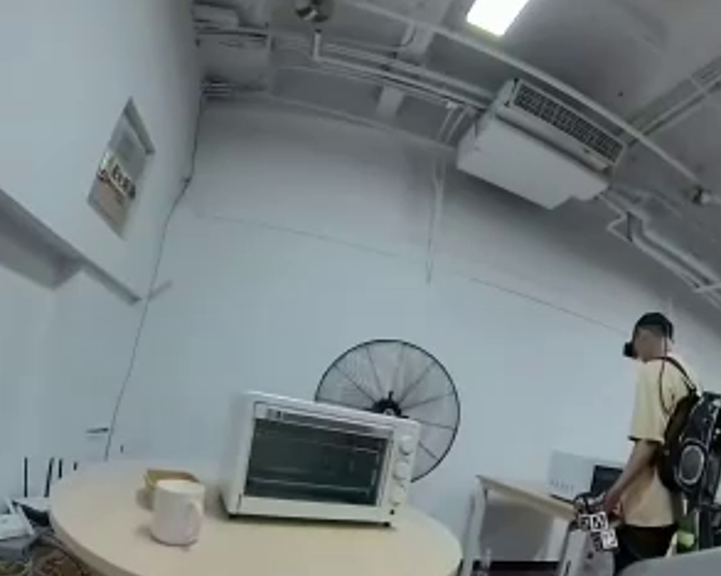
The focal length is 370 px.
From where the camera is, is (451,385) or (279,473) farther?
(451,385)

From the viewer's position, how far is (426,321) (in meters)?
2.506

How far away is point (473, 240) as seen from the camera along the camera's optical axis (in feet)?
9.173

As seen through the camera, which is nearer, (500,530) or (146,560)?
(146,560)

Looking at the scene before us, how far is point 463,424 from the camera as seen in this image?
233.1 centimetres

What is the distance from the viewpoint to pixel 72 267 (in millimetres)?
1434

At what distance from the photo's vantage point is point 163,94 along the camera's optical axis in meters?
1.894

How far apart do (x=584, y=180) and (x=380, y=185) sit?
1.408 m

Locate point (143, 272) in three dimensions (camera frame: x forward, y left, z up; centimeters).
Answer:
(201.2, 122.9, 15.1)

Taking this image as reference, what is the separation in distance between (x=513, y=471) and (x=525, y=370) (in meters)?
0.746

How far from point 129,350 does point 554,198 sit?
3.099 metres

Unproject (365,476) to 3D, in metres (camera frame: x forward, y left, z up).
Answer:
(0.747, -0.013, -0.413)

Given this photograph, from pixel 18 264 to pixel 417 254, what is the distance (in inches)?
87.91

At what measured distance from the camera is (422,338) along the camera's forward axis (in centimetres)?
245.7

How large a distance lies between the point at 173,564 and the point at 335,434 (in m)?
0.426

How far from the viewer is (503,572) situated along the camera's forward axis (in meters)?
2.018

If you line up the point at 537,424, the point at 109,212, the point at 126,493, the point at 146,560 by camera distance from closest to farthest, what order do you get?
the point at 146,560, the point at 126,493, the point at 109,212, the point at 537,424

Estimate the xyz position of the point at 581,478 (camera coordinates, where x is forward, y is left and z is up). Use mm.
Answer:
(1465, -1089, -839)

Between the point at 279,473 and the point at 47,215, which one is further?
the point at 47,215

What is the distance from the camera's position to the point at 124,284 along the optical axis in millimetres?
1793

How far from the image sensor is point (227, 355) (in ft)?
7.015

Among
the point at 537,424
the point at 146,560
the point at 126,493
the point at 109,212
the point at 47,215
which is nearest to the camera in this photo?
the point at 146,560

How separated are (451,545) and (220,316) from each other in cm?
190.7
